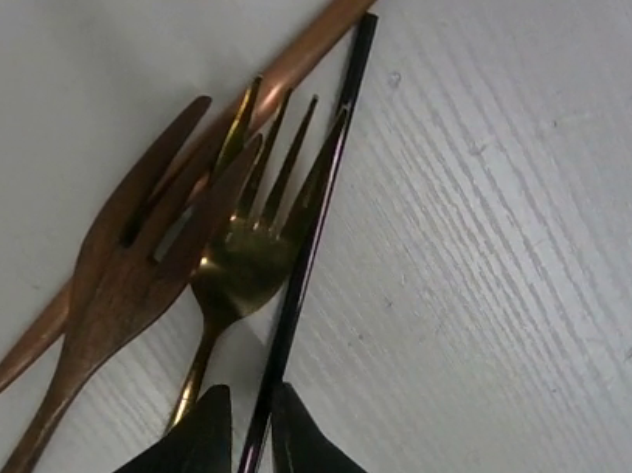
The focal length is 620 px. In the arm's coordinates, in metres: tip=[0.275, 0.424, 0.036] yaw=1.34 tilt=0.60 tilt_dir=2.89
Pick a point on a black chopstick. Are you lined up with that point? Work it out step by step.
Black chopstick: pixel (309, 238)
Spot straight below the gripper: (252, 386)
Error right in the picture ≈ 0.014 m
Error up in the picture ≈ 0.038 m
Picture right, in the arm's axes = (cos(yaw), sin(yaw)) = (cos(1.34), sin(1.34)) = (0.229, 0.973)
Picture up, in the arm's axes = (-sin(yaw), cos(yaw)) = (-0.973, 0.229)
Move = error right × picture right + error up × picture up = 0.014 × (0.229, 0.973) + 0.038 × (-0.973, 0.229) = (-0.034, 0.022) m
Goal = tip + move = (0.275, 0.424) + (-0.034, 0.022) = (0.241, 0.446) m
Length of the move = √((-0.034)² + 0.022²) = 0.040 m
Lined up (within 0.02 m)? 0.040 ≥ 0.02, so no
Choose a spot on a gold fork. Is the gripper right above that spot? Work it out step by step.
Gold fork: pixel (241, 259)
Spot straight below the gripper: (252, 386)
Error right in the picture ≈ -0.002 m
Error up in the picture ≈ 0.033 m
Picture right, in the arm's axes = (cos(yaw), sin(yaw)) = (cos(1.34), sin(1.34)) = (0.229, 0.973)
Picture up, in the arm's axes = (-sin(yaw), cos(yaw)) = (-0.973, 0.229)
Move = error right × picture right + error up × picture up = -0.002 × (0.229, 0.973) + 0.033 × (-0.973, 0.229) = (-0.033, 0.006) m
Goal = tip + move = (0.275, 0.424) + (-0.033, 0.006) = (0.242, 0.430) m
Length of the move = √((-0.033)² + 0.006²) = 0.034 m
Lined up (within 0.02 m)? 0.034 ≥ 0.02, so no
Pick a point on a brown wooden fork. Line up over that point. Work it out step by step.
Brown wooden fork: pixel (134, 259)
Spot straight below the gripper: (252, 386)
Error right in the picture ≈ -0.026 m
Error up in the picture ≈ 0.034 m
Picture right, in the arm's axes = (cos(yaw), sin(yaw)) = (cos(1.34), sin(1.34)) = (0.229, 0.973)
Picture up, in the arm's axes = (-sin(yaw), cos(yaw)) = (-0.973, 0.229)
Move = error right × picture right + error up × picture up = -0.026 × (0.229, 0.973) + 0.034 × (-0.973, 0.229) = (-0.039, -0.018) m
Goal = tip + move = (0.275, 0.424) + (-0.039, -0.018) = (0.236, 0.406) m
Length of the move = √((-0.039)² + (-0.018)²) = 0.043 m
Lined up to begin with (within 0.02 m)? 0.043 ≥ 0.02, so no
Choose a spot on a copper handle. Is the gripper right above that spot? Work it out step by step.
Copper handle: pixel (351, 6)
Spot straight below the gripper: (252, 386)
Error right in the picture ≈ 0.022 m
Error up in the picture ≈ 0.087 m
Picture right, in the arm's axes = (cos(yaw), sin(yaw)) = (cos(1.34), sin(1.34)) = (0.229, 0.973)
Picture up, in the arm's axes = (-sin(yaw), cos(yaw)) = (-0.973, 0.229)
Move = error right × picture right + error up × picture up = 0.022 × (0.229, 0.973) + 0.087 × (-0.973, 0.229) = (-0.080, 0.041) m
Goal = tip + move = (0.275, 0.424) + (-0.080, 0.041) = (0.195, 0.465) m
Length of the move = √((-0.080)² + 0.041²) = 0.090 m
Lined up (within 0.02 m)? 0.090 ≥ 0.02, so no
